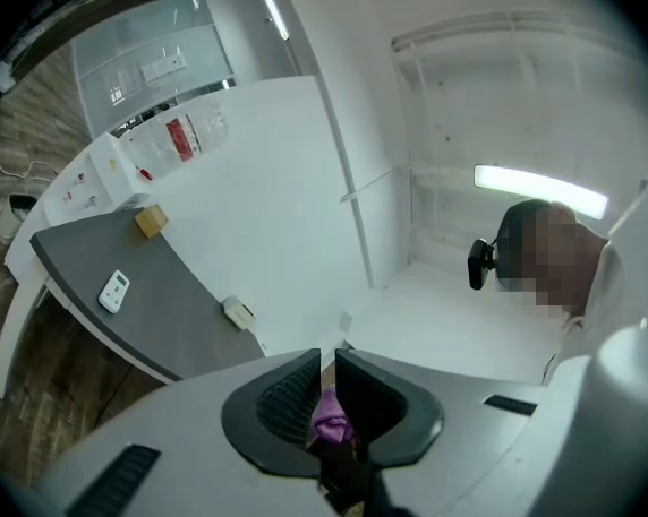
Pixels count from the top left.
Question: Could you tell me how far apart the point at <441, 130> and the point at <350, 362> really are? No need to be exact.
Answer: About 248 centimeters

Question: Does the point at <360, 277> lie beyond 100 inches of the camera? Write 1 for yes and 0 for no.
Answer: 0

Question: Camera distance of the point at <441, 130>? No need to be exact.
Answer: About 149 centimeters

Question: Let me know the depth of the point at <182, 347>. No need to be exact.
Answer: About 38 centimeters

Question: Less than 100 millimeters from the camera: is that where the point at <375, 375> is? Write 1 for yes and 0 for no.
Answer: 1

